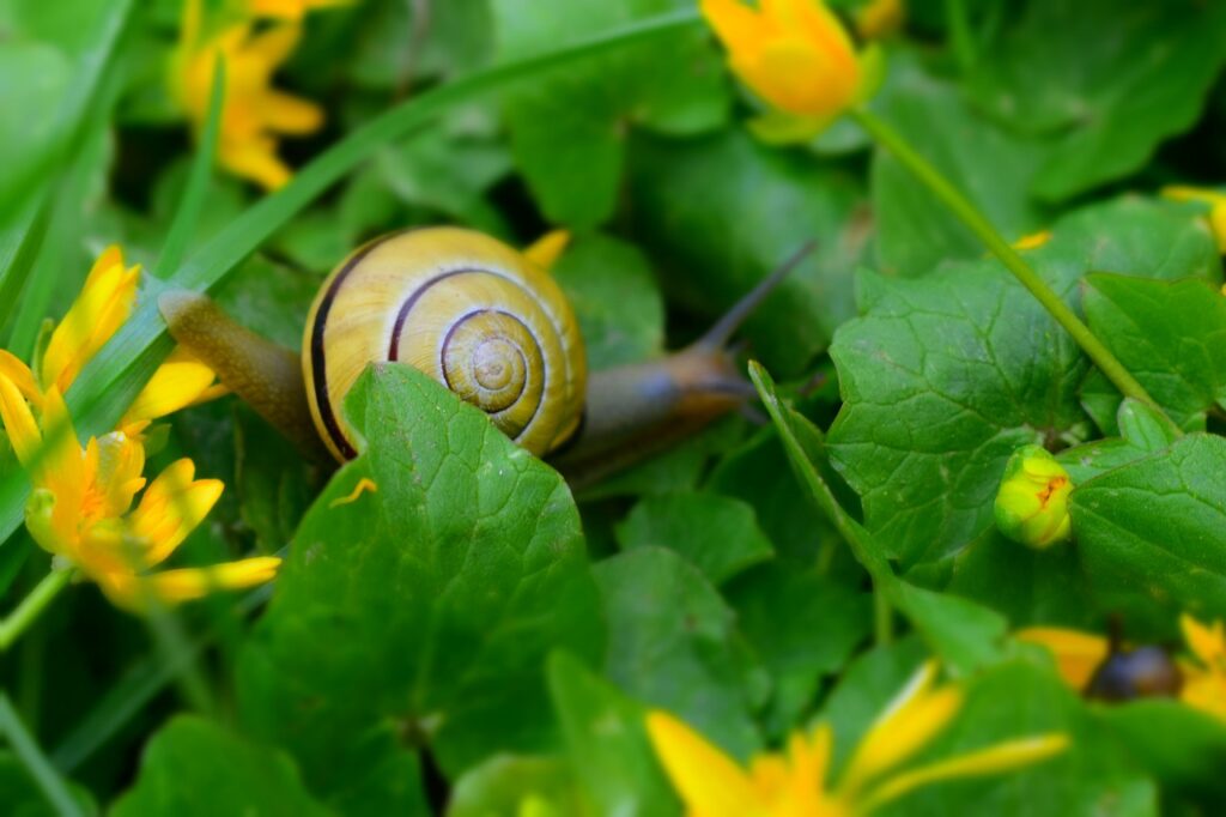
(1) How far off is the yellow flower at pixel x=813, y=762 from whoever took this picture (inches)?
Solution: 4.8 inches.
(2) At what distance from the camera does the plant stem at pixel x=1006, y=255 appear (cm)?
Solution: 15.0 centimeters.
